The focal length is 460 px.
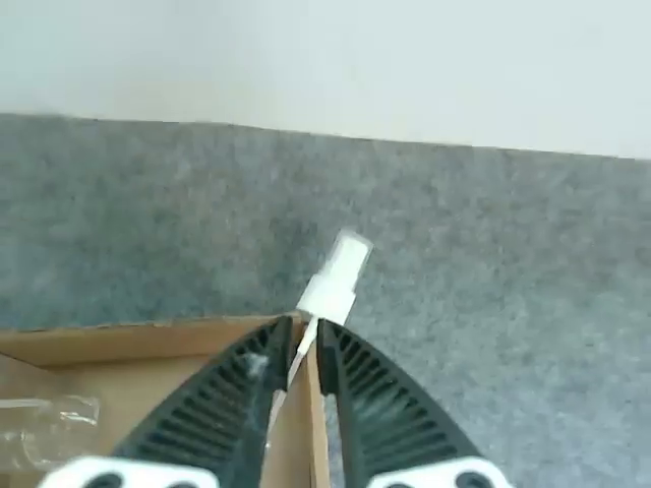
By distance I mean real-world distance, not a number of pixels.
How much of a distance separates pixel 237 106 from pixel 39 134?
0.14 meters

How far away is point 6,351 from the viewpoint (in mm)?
211

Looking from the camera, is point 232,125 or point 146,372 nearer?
point 146,372

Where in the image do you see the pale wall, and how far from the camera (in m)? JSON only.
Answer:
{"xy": [326, 50], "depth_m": 0.255}

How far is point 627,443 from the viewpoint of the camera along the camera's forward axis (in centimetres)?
23.1

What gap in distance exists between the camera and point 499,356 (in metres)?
0.25

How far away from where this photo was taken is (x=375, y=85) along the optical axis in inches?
10.82

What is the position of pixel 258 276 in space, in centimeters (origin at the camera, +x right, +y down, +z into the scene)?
(-4.6, 1.8, 26.5)

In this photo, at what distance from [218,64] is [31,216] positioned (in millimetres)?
145

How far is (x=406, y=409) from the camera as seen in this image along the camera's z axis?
9.3 centimetres

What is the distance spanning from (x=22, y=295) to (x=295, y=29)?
0.686 feet

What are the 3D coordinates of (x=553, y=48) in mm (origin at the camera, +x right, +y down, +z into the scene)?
(115, -105, 246)

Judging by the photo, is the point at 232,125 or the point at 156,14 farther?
the point at 232,125

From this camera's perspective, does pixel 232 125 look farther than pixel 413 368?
Yes

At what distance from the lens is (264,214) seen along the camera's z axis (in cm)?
28.3

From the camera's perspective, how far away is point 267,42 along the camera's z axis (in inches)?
9.97

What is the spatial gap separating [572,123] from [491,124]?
4.9 cm

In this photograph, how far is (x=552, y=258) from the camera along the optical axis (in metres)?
0.28
